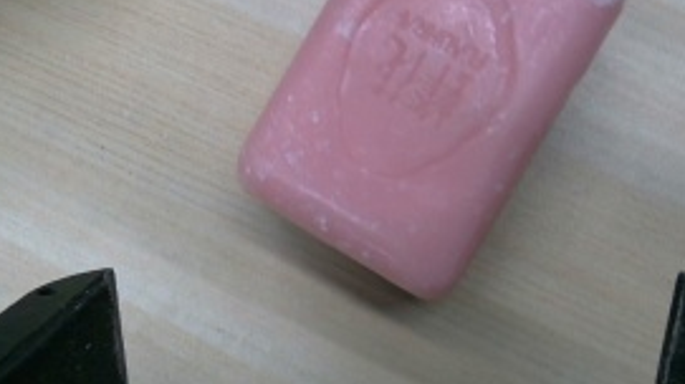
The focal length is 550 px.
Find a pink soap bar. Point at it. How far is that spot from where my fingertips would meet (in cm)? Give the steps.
Where the fingertips would meet: pixel (383, 284), depth: about 11.2 cm
Pink soap bar: pixel (458, 34), depth: about 10.5 cm
Forward = object depth - fingertip depth = 10.5 - 11.2 = -0.7 cm
Right of the fingertips: about 1.4 cm
Down from the fingertips: about -4.8 cm
Total distance = sqrt(forward^2 + right^2 + down^2) = sqrt((-0.7)^2 + 1.4^2 + (-4.8)^2) = 5.0 cm
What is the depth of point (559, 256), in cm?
13.2
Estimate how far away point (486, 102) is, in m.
0.105
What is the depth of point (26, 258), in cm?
15.0
